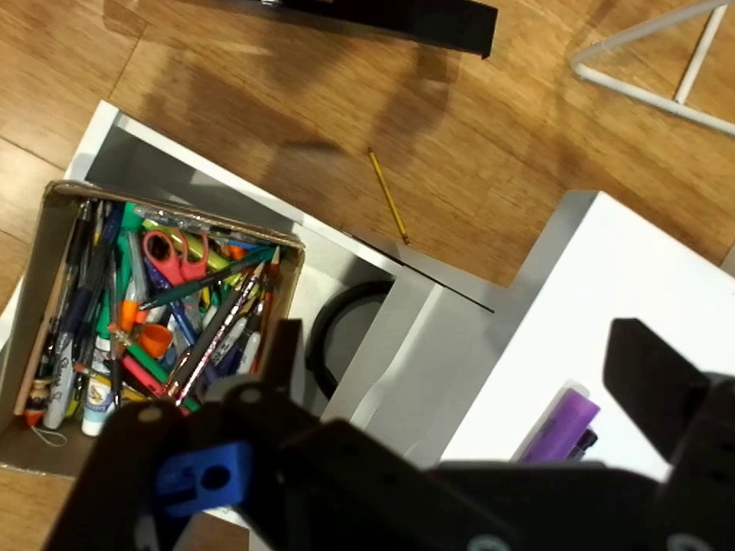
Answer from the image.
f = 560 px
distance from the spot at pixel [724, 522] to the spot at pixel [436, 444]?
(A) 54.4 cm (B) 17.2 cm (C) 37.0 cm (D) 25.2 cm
(D) 25.2 cm
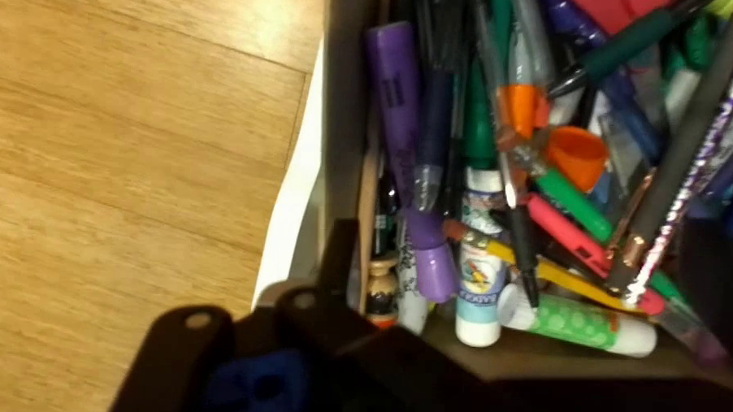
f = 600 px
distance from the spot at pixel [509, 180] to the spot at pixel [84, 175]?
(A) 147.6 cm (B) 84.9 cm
(B) 84.9 cm
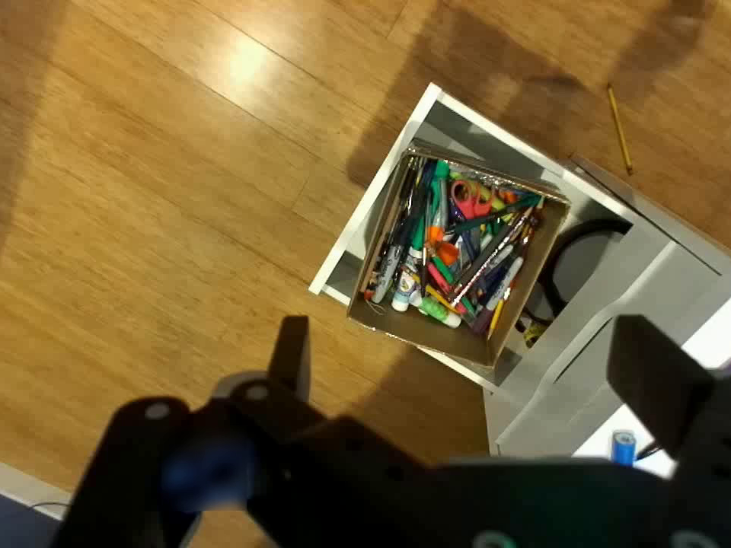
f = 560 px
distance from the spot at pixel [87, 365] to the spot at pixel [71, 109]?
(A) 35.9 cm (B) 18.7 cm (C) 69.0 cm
(C) 69.0 cm
